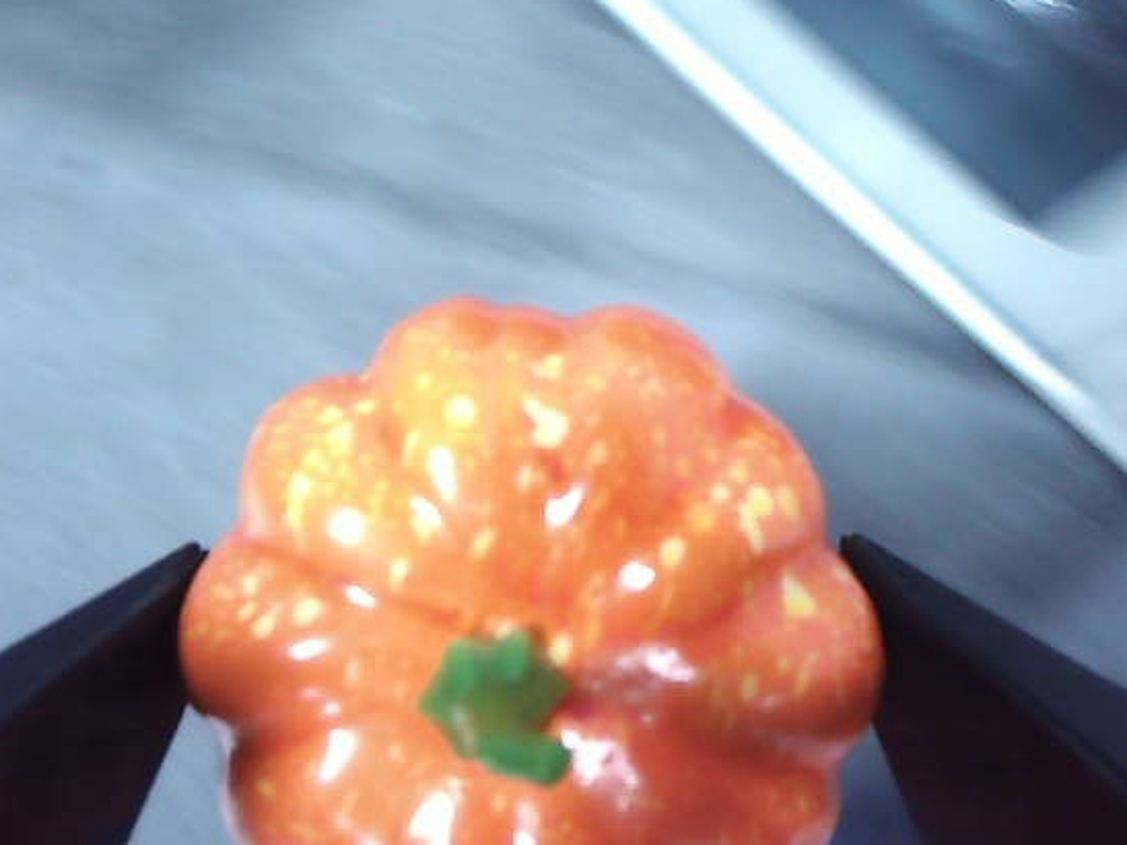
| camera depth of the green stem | 9.1 centimeters |
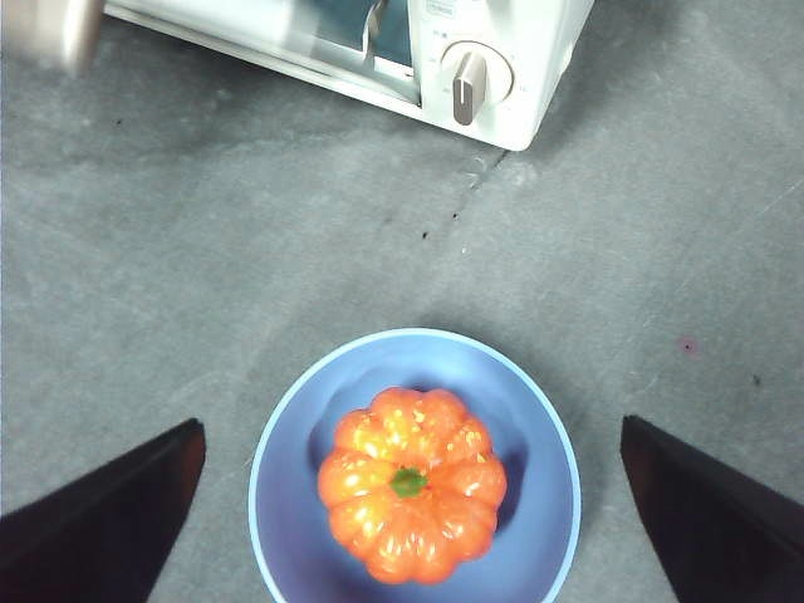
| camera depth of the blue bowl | 25.6 centimeters |
